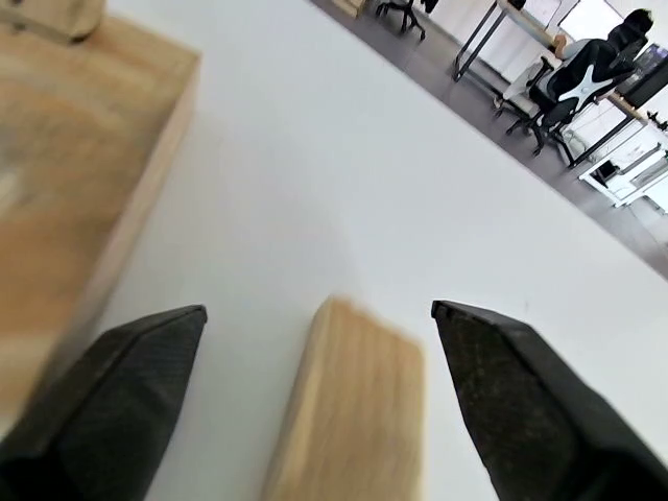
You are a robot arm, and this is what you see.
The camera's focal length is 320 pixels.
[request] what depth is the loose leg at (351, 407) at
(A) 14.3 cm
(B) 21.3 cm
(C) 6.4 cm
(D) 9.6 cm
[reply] D
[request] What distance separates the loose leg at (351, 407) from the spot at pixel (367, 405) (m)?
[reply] 0.006 m
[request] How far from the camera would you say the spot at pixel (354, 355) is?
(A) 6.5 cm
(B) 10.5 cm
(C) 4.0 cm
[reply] B
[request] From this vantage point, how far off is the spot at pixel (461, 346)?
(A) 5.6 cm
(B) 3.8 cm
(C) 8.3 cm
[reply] C
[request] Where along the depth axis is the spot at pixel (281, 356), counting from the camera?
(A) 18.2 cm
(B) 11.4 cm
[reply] B
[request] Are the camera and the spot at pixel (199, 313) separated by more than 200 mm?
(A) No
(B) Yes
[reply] A
